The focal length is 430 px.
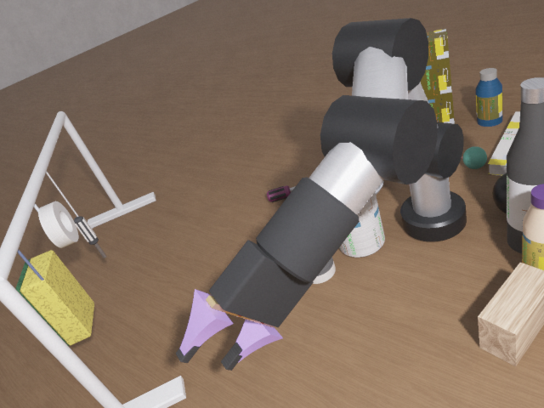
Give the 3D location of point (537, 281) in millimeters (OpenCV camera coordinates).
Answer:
(292, 86, 456)

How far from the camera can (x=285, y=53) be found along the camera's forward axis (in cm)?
172.4

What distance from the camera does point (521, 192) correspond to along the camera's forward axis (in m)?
0.510

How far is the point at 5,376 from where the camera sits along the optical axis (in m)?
0.698

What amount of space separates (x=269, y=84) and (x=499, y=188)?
100.4cm

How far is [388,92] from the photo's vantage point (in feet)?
1.295

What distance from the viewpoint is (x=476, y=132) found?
839 mm

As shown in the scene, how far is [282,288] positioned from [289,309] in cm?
3.4

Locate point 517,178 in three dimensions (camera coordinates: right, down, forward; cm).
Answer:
(29.7, -3.0, 50.5)

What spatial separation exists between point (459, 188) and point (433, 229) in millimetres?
146

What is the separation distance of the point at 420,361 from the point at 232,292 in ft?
0.853

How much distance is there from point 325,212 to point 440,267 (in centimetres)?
30.4

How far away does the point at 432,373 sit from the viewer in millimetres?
472

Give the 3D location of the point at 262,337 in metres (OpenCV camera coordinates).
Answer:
(-0.009, 0.128, 0.417)

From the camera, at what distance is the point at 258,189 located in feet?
3.016

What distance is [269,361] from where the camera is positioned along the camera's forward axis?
557mm

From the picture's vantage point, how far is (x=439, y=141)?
0.540 metres
